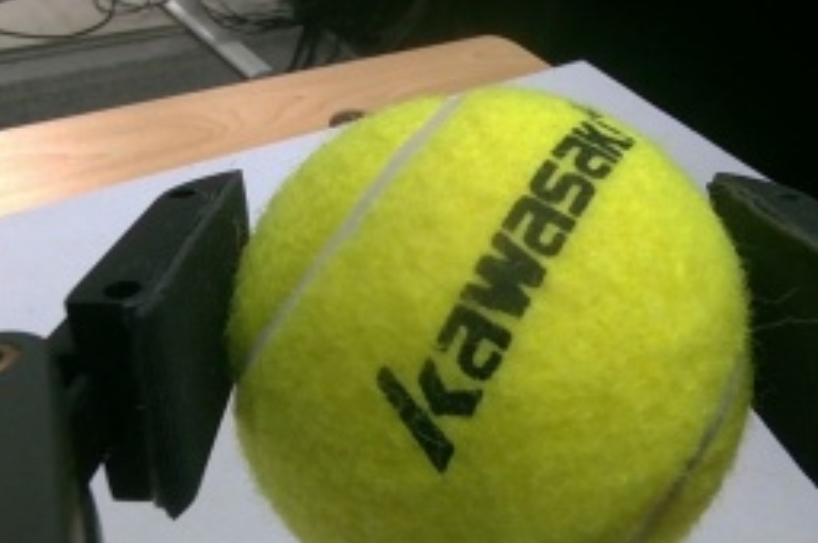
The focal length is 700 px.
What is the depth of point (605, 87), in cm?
61.0
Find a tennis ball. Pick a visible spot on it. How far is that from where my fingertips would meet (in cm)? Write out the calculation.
Where the fingertips would meet: at (461, 251), depth ≈ 10.8 cm
Tennis ball: at (490, 314), depth ≈ 7.5 cm
Forward = object depth - fingertip depth = 7.5 - 10.8 = -3.3 cm
Right of the fingertips ≈ 0.2 cm
Down from the fingertips ≈ 0.8 cm
Total distance = √(forward² + right² + down²) = √((-3.3)² + 0.2² + 0.8²) = 3.4 cm
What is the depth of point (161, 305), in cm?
7.6
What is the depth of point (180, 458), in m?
0.083
